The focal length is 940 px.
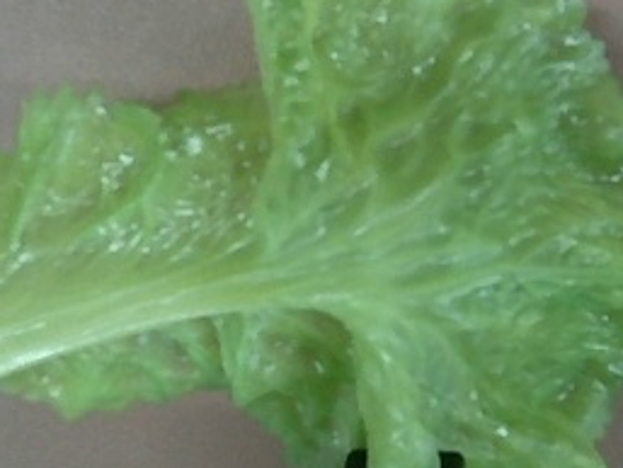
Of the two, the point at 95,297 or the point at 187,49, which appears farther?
the point at 187,49

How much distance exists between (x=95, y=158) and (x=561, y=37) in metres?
0.079

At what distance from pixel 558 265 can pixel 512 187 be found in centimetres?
1.5

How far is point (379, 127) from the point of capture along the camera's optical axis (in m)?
0.144

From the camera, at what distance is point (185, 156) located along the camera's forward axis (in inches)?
5.92

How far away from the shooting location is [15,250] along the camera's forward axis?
0.149m

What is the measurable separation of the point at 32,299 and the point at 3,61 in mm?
58

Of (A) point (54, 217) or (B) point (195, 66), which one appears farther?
(B) point (195, 66)

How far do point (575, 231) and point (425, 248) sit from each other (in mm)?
27

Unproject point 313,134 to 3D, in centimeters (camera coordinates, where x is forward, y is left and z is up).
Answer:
(14.2, -0.1, 1.5)

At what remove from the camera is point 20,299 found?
0.147 m

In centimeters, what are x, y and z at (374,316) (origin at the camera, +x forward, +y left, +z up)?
(13.8, -1.0, -1.2)

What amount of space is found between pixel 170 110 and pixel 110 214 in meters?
0.027

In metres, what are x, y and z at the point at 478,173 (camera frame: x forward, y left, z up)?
(0.143, -0.026, 0.009)

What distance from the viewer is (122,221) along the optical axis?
0.147m

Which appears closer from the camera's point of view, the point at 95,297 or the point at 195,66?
the point at 95,297

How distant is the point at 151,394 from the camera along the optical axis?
0.174m

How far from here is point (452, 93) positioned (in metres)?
0.147

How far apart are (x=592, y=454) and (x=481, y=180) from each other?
2.15 inches

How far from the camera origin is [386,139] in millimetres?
143

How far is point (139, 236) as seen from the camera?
0.147 meters
